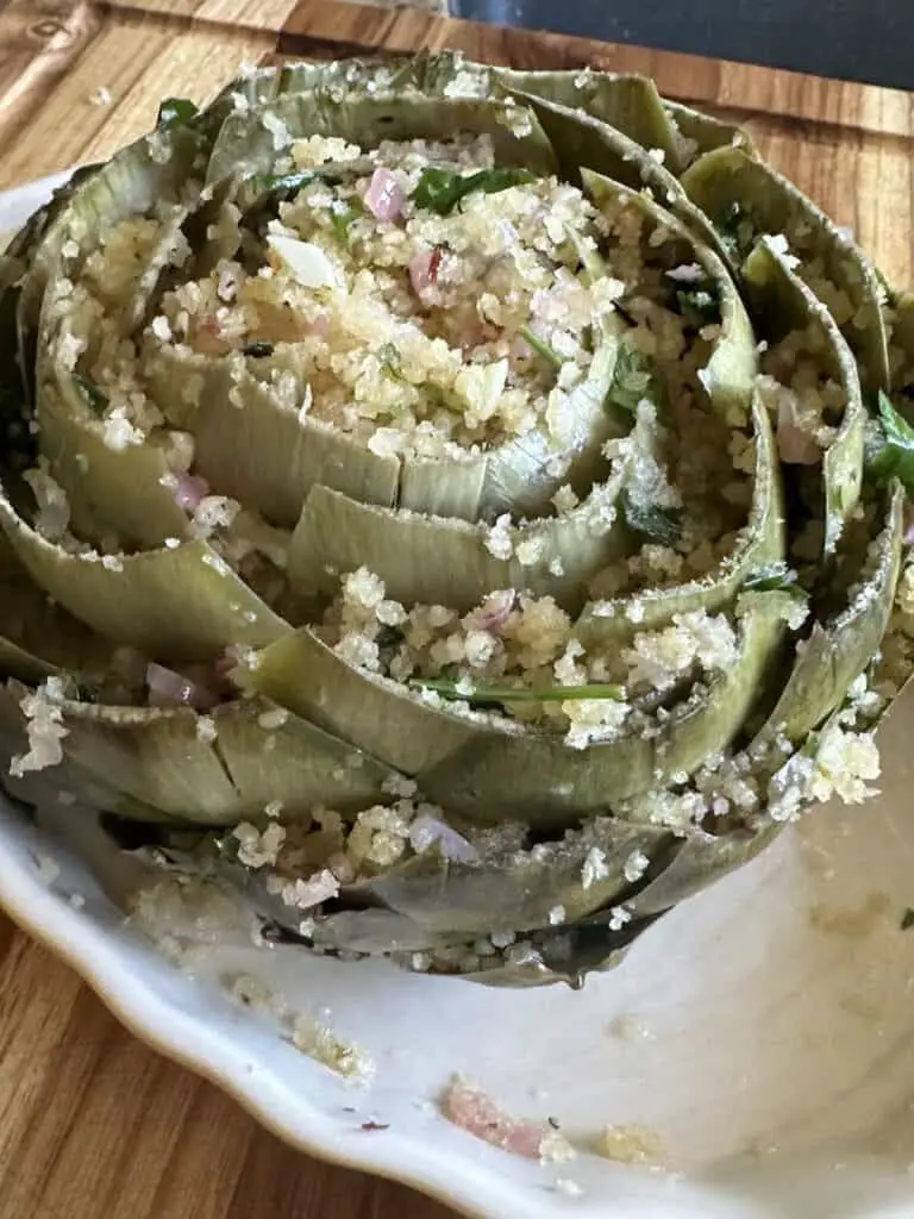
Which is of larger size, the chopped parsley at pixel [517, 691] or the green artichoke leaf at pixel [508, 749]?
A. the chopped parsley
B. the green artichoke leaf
B
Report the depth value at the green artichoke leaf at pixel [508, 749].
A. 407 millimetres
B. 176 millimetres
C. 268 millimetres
C
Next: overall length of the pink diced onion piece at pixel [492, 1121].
14 millimetres
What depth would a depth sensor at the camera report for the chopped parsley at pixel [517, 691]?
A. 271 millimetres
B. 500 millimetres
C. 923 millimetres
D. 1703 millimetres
A
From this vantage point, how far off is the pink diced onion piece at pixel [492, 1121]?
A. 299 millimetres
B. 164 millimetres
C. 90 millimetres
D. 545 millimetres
A
